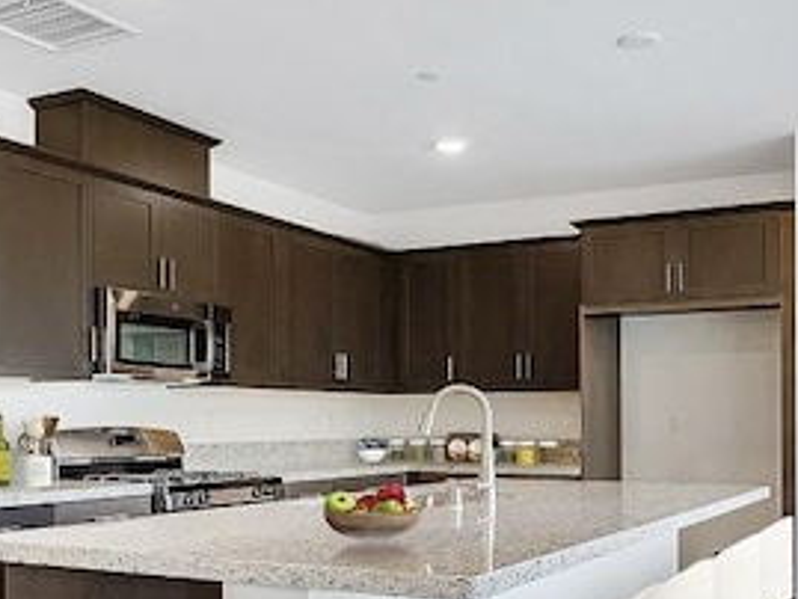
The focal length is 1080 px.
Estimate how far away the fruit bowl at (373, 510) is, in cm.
226.2
